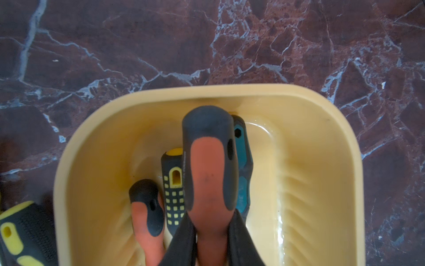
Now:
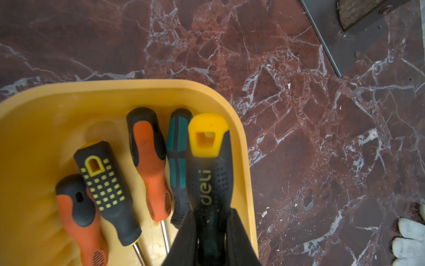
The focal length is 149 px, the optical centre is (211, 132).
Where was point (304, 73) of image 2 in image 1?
[405, 67]
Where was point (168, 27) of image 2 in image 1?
[238, 16]
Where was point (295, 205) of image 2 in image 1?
[379, 237]
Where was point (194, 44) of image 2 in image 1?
[266, 36]
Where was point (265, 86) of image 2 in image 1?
[351, 86]
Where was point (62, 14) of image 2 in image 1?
[132, 10]
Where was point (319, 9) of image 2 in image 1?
out of view
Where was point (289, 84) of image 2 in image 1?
[383, 82]
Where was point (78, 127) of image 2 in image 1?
[145, 132]
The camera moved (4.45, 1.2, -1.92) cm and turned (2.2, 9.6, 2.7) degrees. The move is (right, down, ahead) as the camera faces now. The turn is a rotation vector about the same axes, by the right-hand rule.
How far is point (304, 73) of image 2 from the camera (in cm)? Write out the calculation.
Same point in image 1: (405, 67)
Lens distortion: small, but non-square pixels can throw off triangulation
Depth by eye ≈ 21.8 cm
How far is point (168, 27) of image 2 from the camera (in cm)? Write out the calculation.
Same point in image 1: (238, 16)
Lens distortion: small, but non-square pixels can throw off triangulation
Depth by eye ≈ 16.7 cm
